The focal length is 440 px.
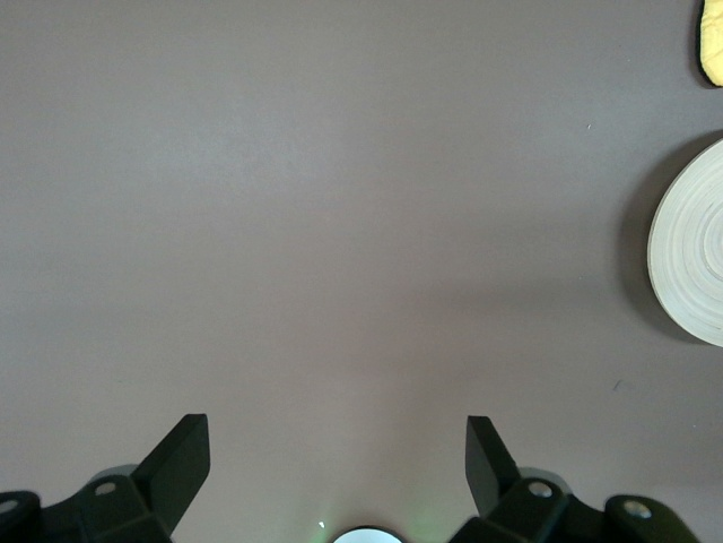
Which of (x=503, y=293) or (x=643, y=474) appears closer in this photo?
(x=503, y=293)

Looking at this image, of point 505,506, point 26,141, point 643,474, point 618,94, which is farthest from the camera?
point 643,474

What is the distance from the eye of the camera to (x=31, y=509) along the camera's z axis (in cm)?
9.7

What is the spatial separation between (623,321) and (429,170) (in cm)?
35.7

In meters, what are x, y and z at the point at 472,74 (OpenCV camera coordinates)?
(0.141, -0.264, 0.569)

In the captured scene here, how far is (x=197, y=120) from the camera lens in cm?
59.5

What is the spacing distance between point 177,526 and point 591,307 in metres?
0.753

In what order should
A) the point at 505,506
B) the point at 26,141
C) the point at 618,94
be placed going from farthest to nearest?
1. the point at 26,141
2. the point at 618,94
3. the point at 505,506

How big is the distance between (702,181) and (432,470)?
55.6cm

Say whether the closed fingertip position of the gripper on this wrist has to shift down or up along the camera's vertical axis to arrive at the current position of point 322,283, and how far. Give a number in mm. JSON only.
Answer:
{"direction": "up", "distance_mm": 52}

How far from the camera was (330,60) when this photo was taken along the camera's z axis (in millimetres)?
572

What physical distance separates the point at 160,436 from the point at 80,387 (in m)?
0.147

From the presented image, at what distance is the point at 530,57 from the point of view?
563mm

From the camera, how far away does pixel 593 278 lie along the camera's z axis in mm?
620

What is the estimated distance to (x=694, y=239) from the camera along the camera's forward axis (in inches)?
23.05

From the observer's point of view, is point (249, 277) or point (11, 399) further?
point (11, 399)

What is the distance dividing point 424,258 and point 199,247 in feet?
1.062

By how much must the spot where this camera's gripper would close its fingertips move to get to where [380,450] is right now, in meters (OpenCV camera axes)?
(0.034, 0.212, 0.523)

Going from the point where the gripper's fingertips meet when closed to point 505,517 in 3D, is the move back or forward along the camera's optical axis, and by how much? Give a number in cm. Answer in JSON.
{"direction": "back", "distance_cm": 7.1}

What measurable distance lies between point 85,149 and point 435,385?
1.992 feet

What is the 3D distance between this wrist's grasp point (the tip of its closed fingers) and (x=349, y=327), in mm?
483

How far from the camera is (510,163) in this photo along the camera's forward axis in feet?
1.936

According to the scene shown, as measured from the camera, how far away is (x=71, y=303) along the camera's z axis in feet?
2.157

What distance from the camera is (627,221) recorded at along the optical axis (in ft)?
1.974

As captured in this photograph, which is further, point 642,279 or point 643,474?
point 643,474

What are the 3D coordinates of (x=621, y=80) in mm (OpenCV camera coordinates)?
(334, -254, 565)

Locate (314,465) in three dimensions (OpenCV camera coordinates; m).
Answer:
(-0.081, 0.302, 0.697)
